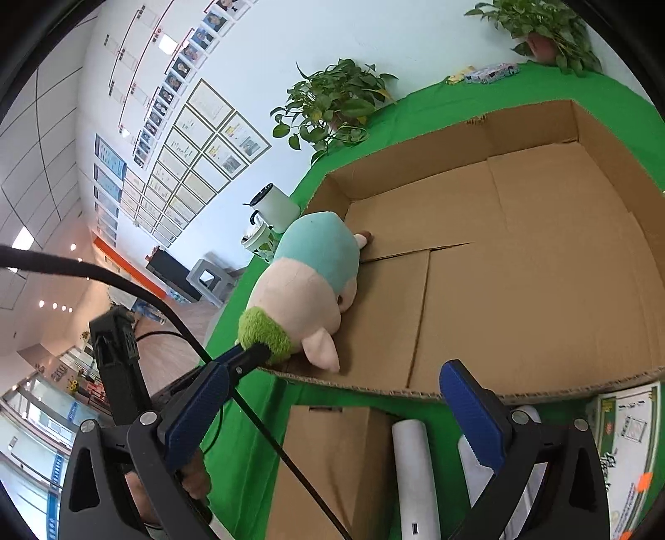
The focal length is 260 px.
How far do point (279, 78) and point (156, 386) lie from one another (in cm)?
367.3

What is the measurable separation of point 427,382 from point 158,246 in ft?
12.958

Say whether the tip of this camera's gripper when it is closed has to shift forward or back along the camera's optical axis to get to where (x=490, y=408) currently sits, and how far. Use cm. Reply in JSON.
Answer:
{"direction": "back", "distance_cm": 6.1}

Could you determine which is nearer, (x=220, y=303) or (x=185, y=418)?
(x=185, y=418)

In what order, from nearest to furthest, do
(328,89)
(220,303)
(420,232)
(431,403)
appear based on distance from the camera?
(431,403)
(420,232)
(328,89)
(220,303)

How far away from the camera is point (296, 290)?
0.224 m

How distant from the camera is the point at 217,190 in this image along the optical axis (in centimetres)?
178.6

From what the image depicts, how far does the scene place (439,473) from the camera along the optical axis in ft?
0.440

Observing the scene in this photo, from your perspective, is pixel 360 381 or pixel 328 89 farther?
pixel 328 89

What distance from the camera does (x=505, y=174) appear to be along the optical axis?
24.7cm

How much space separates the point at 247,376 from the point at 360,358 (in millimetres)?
191

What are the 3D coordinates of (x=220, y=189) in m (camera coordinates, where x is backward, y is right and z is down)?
(-1.773, -0.875, -0.776)

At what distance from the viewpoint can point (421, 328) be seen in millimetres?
217

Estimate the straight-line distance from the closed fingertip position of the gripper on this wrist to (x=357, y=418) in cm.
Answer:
4.7

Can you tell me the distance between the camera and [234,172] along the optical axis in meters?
1.583

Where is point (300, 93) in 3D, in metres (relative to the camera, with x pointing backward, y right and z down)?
(-0.851, -0.134, -0.830)

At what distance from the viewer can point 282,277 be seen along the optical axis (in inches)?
8.89

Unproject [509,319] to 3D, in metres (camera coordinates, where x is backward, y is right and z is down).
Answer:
(-0.167, 0.141, 0.025)

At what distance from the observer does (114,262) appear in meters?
4.059

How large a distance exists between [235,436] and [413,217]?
37.2cm

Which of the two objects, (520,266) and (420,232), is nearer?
(520,266)

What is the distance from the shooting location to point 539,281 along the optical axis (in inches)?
6.37

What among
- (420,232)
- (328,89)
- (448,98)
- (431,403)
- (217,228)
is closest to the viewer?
(431,403)

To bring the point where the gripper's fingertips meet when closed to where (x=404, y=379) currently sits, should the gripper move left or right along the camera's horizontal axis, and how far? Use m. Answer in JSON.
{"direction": "right", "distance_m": 0.059}

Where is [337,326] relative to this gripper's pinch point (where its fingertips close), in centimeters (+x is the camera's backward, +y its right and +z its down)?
(-12.5, 0.5, 0.2)

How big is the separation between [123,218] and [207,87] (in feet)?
9.667

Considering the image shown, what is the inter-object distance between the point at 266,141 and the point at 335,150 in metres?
0.746
